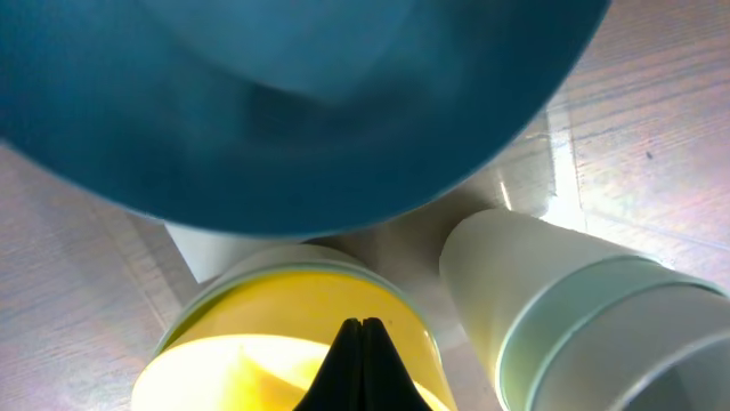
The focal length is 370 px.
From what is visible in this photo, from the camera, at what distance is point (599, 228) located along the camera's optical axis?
0.233 metres

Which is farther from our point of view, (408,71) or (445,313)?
(445,313)

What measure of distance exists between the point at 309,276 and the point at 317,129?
0.203 feet

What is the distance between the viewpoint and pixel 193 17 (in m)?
0.140

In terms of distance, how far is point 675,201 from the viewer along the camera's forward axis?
0.238 m

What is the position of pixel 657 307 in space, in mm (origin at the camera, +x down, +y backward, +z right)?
(26, -95, 76)

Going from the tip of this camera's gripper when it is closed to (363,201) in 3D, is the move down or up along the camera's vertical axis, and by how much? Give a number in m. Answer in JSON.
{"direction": "up", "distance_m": 0.036}

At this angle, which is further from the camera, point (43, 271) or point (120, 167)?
point (43, 271)

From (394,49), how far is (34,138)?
12.7 centimetres

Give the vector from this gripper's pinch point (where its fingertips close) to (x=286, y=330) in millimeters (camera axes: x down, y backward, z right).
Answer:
(5, -20, -24)

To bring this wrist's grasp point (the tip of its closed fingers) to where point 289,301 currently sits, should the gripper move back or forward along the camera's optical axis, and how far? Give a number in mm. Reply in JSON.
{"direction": "forward", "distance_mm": 32}

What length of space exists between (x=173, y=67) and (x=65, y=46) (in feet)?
0.106

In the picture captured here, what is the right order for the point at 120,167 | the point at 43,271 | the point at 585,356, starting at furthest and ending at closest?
the point at 43,271
the point at 120,167
the point at 585,356

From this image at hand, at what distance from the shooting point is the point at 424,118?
0.491ft

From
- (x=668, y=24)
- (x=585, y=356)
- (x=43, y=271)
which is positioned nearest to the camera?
(x=585, y=356)

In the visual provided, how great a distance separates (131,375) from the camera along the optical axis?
0.668 feet

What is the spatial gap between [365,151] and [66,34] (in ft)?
0.352

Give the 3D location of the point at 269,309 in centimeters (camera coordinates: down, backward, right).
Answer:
(3.4, -12.3, -3.2)

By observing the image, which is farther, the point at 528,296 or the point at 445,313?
the point at 445,313

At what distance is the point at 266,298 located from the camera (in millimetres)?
129

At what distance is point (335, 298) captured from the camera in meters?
0.132

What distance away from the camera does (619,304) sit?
0.101 meters

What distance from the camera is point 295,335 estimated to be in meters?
0.113

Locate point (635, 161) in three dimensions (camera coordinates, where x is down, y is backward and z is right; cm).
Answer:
(-2.8, -22.4, 16.5)

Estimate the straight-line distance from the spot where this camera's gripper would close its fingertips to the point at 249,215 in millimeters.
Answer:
60

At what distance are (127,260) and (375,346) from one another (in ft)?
0.538

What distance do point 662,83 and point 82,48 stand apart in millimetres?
281
